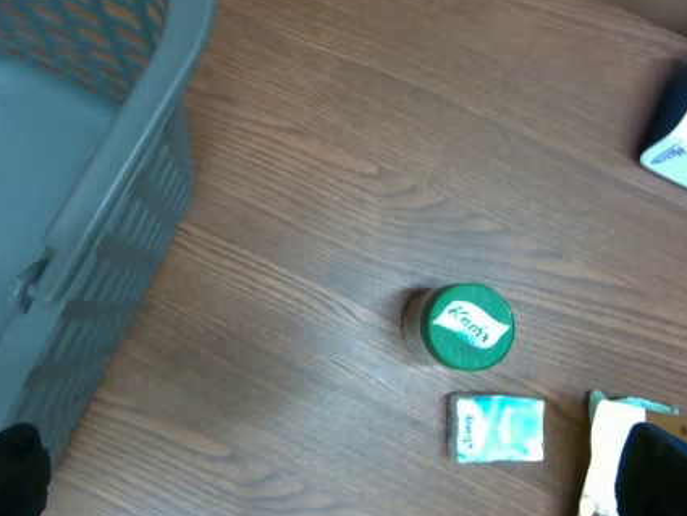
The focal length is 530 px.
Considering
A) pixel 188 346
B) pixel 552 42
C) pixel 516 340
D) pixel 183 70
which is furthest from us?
pixel 552 42

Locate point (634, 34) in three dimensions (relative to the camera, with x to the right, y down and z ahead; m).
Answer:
(0.284, -0.218, 0.538)

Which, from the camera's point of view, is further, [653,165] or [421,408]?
[653,165]

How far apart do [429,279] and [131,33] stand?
12.15 inches

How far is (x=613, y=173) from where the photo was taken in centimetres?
51.5

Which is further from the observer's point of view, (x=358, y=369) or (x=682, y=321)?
(x=682, y=321)

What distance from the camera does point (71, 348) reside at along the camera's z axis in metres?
0.282

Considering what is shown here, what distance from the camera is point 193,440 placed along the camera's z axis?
17.33 inches

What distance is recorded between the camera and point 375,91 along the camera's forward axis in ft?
1.644

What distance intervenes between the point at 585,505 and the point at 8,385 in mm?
451

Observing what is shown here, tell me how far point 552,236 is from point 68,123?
17.49 inches

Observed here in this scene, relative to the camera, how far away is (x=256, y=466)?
443mm

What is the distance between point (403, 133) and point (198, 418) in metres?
0.317

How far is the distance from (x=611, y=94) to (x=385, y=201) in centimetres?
24.7

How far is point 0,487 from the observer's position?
0.247 ft

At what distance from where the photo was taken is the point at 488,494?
463mm

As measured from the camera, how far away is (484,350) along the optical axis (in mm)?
392

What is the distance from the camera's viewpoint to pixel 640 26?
540 mm

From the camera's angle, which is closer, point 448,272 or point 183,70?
point 183,70

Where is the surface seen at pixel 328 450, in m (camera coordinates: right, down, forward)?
(-0.013, 0.167, 0.452)

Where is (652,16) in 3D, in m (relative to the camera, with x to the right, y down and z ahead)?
(0.301, -0.236, 0.539)

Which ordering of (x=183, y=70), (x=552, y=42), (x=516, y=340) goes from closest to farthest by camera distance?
(x=183, y=70) < (x=516, y=340) < (x=552, y=42)

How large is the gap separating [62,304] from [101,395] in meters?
0.282
